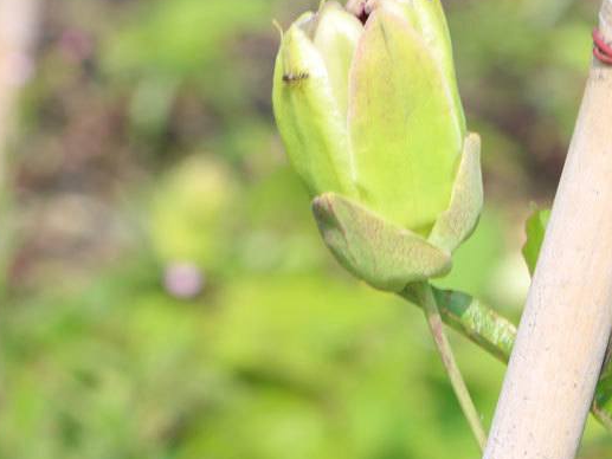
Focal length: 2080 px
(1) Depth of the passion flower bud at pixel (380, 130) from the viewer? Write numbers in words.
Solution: twenty-seven centimetres
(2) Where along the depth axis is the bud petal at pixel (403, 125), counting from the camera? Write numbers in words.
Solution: twenty-seven centimetres
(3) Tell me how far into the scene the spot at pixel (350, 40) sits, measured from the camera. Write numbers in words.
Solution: twenty-seven centimetres
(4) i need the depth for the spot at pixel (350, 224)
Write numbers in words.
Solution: twenty-seven centimetres
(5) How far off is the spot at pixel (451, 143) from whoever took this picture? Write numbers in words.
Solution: twenty-seven centimetres
